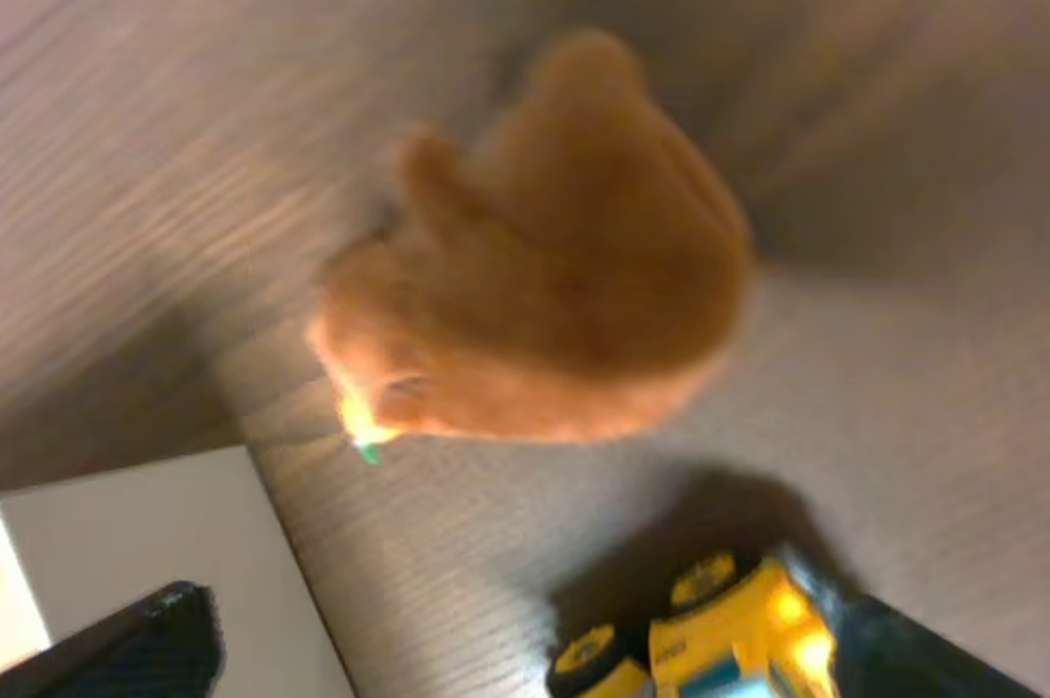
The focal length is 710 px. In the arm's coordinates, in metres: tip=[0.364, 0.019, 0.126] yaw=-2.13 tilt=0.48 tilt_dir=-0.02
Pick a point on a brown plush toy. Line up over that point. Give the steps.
Brown plush toy: pixel (526, 321)
Where the gripper would land: (628, 485)
Offset right in the picture ~ -0.016 m
Offset up in the picture ~ 0.048 m
Picture right, in the arm's axes = (cos(yaw), sin(yaw)) = (cos(-2.13), sin(-2.13)) = (-0.531, -0.848)
Picture up, in the arm's axes = (-sin(yaw), cos(yaw)) = (0.848, -0.531)
Move = offset right * picture right + offset up * picture up = -0.016 * (-0.531, -0.848) + 0.048 * (0.848, -0.531) = (0.049, -0.012) m
Goal = tip + move = (0.364, 0.019) + (0.049, -0.012) = (0.413, 0.007) m
Length of the move = sqrt(0.049**2 + (-0.012)**2) = 0.050 m
Lined up before the move (within 0.02 m)? 0.050 >= 0.02, so no
